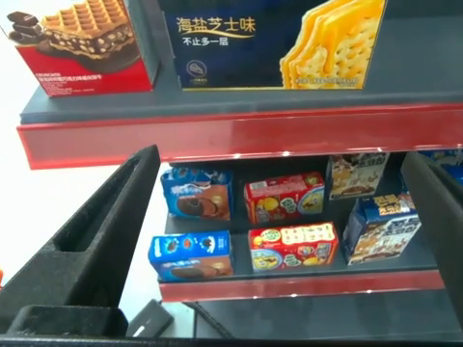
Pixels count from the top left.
Physically, the red box located at (286, 197) is about 6 in in length.
The red box located at (286, 197) appears at a camera distance of 24 in.
